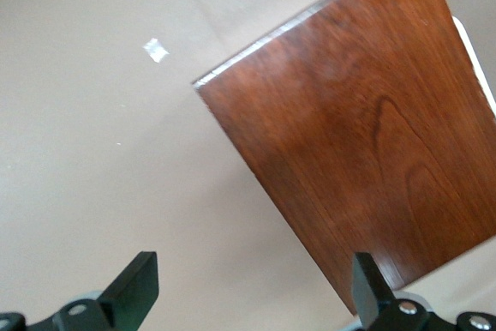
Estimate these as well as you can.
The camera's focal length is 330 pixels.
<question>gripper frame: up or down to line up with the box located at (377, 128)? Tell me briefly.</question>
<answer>You'd move up.</answer>
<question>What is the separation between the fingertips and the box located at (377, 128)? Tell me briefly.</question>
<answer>It's 23.1 centimetres.</answer>
